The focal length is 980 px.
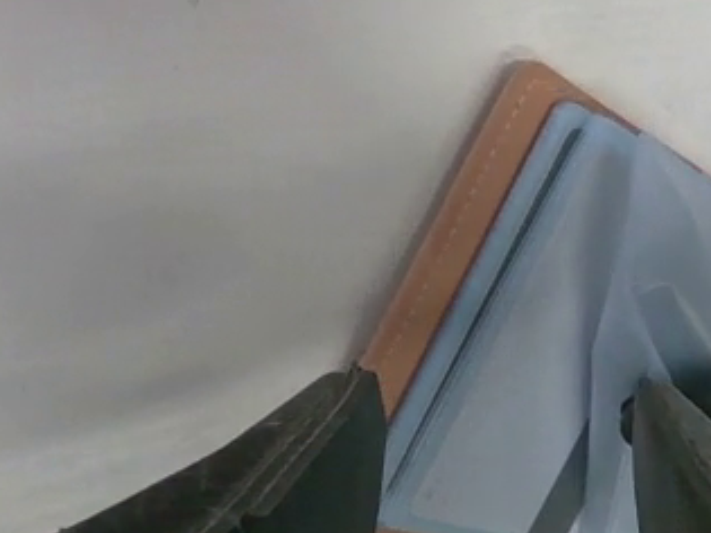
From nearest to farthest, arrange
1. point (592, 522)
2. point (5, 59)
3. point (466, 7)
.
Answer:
point (5, 59) < point (466, 7) < point (592, 522)

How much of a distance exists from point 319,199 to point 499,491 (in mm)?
79

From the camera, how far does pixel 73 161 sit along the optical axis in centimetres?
17.0

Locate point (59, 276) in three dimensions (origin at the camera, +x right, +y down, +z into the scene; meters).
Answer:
(-0.048, 0.002, 0.175)

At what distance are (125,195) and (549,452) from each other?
4.17 inches

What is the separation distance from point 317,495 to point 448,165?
0.319ft

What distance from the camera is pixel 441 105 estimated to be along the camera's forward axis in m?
0.189

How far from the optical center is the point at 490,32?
18.8 centimetres

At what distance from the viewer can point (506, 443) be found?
212 mm

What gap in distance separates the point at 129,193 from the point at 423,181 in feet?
0.177

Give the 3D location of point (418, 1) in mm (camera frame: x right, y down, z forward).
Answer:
(12, -48, 181)

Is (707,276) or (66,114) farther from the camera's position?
(707,276)

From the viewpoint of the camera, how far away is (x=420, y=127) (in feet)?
0.620

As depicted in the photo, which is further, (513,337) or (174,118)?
(513,337)

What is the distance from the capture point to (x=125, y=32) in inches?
6.54

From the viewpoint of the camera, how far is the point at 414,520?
213 millimetres

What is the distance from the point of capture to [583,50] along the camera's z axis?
196 mm

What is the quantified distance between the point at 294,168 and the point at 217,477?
0.295ft

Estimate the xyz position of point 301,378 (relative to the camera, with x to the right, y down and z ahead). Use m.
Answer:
(-0.010, 0.022, 0.197)

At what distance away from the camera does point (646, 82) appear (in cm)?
20.4

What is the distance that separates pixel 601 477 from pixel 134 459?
0.103 meters

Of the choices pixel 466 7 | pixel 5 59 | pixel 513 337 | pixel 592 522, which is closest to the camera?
pixel 5 59
